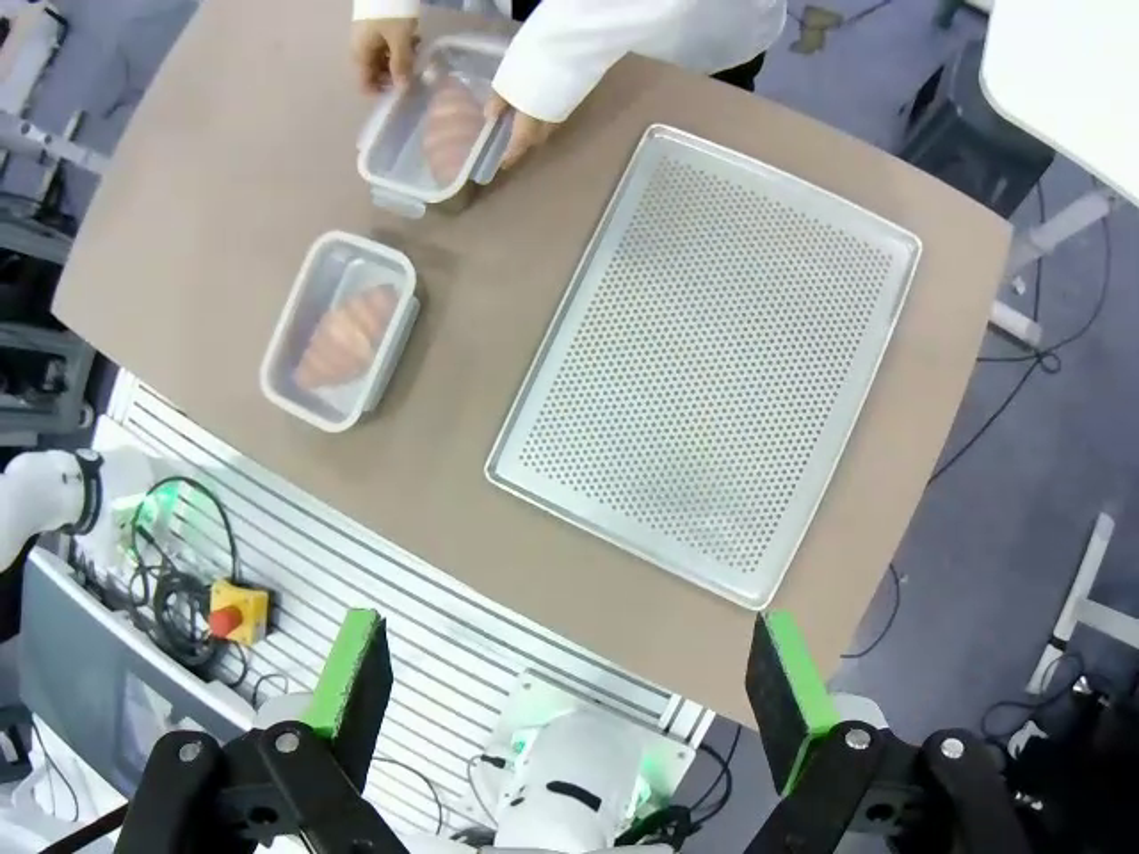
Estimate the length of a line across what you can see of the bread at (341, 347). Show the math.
Physical size ≈ 11.8 cm
Opposite edges: (322, 386), (372, 287)
Size in pixels = √((372 − 322)² + (386 − 287)²) = 111 px
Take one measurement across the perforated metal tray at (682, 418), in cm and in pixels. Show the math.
Physical size ≈ 30.8 cm
Opposite edges: (566, 295), (851, 429)
Size in pixels = √((851 − 566)² + (429 − 295)²) = 315 px
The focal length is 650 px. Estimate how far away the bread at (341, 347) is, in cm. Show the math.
Distance from the camera = focal length × physical size / size in pixels = 650 × 11.8 / 111 = 69.1 cm
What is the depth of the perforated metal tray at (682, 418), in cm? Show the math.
Distance from the camera = focal length × physical size / size in pixels = 650 × 30.8 / 315 = 63.6 cm
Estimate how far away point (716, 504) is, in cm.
60.4
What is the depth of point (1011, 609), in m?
1.328
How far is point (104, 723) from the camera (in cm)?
84.1
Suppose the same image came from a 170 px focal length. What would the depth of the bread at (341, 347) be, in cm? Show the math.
Distance from the camera = focal length × physical size / size in pixels = 170 × 11.8 / 111 = 18.1 cm
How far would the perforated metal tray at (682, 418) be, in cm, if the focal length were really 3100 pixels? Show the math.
Distance from the camera = focal length × physical size / size in pixels = 3100 × 30.8 / 315 = 303.1 cm
